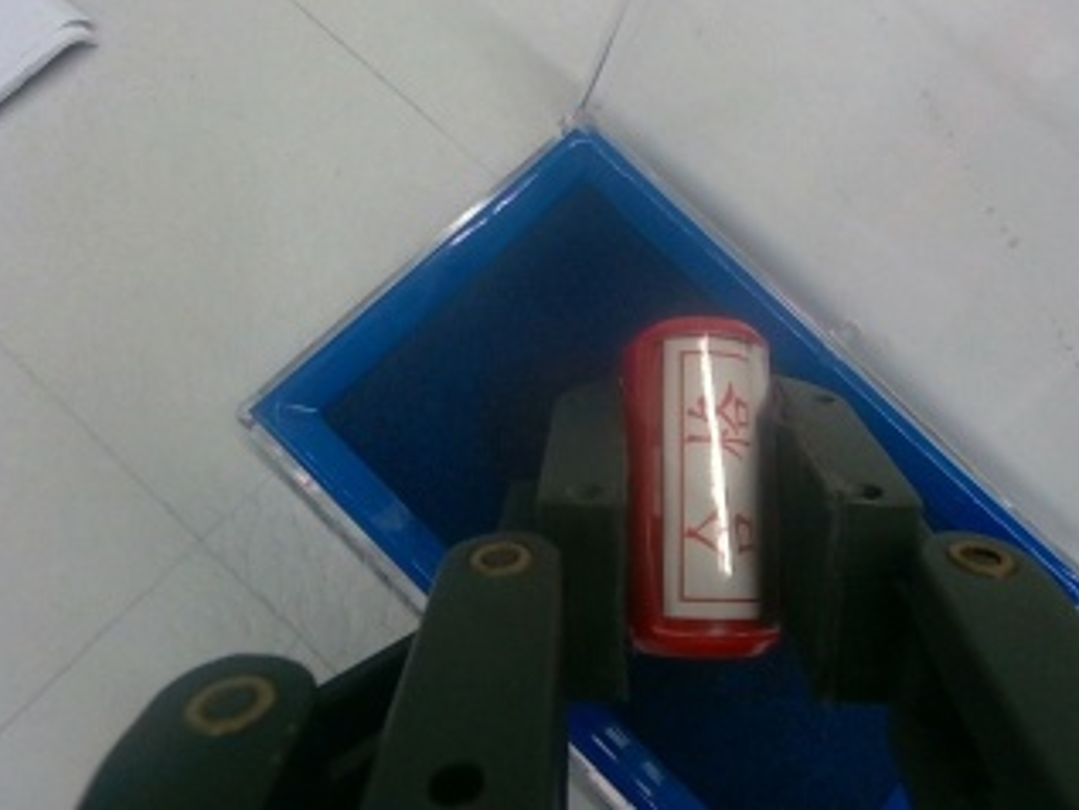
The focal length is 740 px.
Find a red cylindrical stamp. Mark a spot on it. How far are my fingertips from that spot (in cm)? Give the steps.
Where the fingertips would meet: pixel (687, 443), depth ~ 11.2 cm
Red cylindrical stamp: pixel (696, 359), depth ~ 9.6 cm
Ahead = object depth - fingertip depth = 9.6 - 11.2 = -1.6 cm
Right of the fingertips ~ 0.0 cm
Down from the fingertips ~ -1.2 cm
Total distance = sqrt(ahead**2 + right**2 + down**2) = sqrt((-1.6)**2 + 0.0**2 + (-1.2)**2) = 2.0 cm
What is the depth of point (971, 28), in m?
0.181
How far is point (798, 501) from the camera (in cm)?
8.4
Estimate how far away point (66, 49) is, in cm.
15.5
